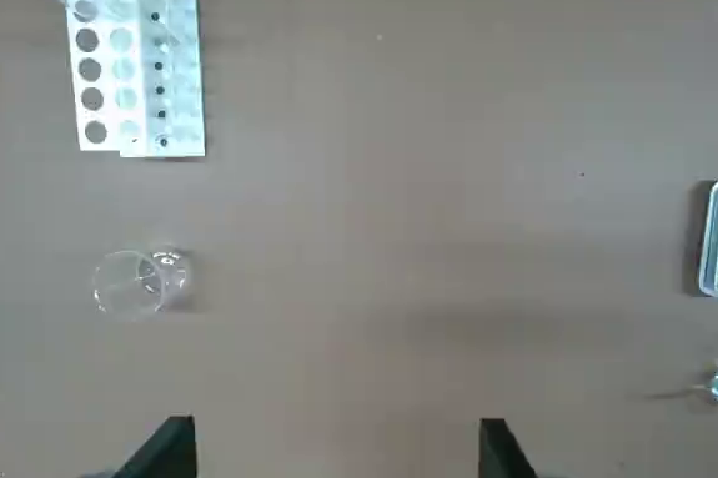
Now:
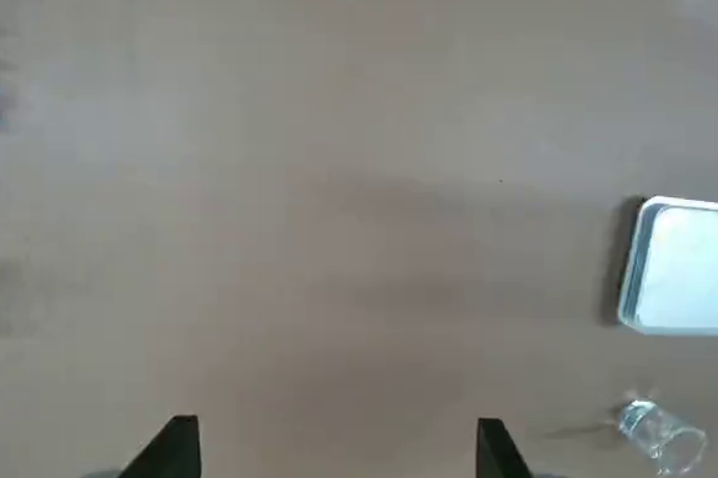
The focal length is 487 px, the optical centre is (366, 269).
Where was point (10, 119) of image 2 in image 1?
[213, 152]
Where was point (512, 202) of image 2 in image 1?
[594, 192]
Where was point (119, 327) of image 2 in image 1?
[283, 304]
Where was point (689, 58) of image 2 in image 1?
out of view
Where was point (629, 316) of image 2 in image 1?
[710, 287]
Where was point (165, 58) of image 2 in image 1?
[318, 98]
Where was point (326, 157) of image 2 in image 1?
[439, 164]
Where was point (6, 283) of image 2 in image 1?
[205, 272]
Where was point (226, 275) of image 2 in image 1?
[363, 261]
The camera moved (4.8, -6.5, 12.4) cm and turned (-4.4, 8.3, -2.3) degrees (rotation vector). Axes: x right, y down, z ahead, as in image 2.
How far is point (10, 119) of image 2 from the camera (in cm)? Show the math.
Match in image 1: (213, 152)
Lens distortion: small
Corrected for the turn = (213, 152) rotated by (4.4, -8.3, 2.3) degrees = (133, 95)
Disparity in x = 133 − 10 = 123 px
Pixels from centre = 133 − 366 = -233 px
Depth = (focal length × move right − pixels from centre × move ahead) ÷ disparity = (487 × 4.8 − (-233) × 12.4) ÷ 123 = (2337.6 − (-2889.2)) ÷ 123 = 5226.8 ÷ 123 = 42.5 cm
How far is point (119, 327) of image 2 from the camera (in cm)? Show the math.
Match in image 1: (283, 304)
Lens distortion: small
Corrected for the turn = (283, 304) rotated by (4.4, -8.3, 2.3) degrees = (208, 262)
Disparity in x = 208 − 119 = 89 px
Pixels from centre = 208 − 366 = -158 px
Depth = (focal length × move right − pixels from centre × move ahead) ÷ disparity = (487 × 4.8 − (-158) × 12.4) ÷ 89 = (2337.6 − (-1959.2)) ÷ 89 = 4296.8 ÷ 89 = 48.3 cm
